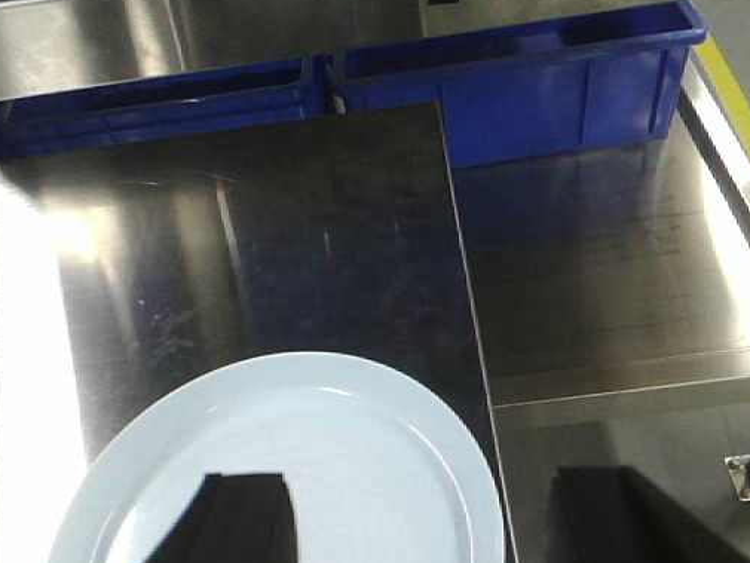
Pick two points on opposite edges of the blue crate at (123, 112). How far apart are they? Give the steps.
Physical span ≈ 40.8 cm
Opposite edges: (1, 129), (326, 85)
Span in pixels = sqrt((326 - 1)^2 + (129 - 85)^2) = 328 px
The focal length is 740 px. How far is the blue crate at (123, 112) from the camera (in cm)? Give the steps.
Depth = focal length * physical span / span in pixels = 740 * 40.8 / 328 = 92.0 cm
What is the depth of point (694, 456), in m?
1.15
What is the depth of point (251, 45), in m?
0.46
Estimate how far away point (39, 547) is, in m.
0.32
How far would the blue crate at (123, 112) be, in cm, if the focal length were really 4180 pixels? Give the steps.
Depth = focal length * physical span / span in pixels = 4180 * 40.8 / 328 = 520.0 cm
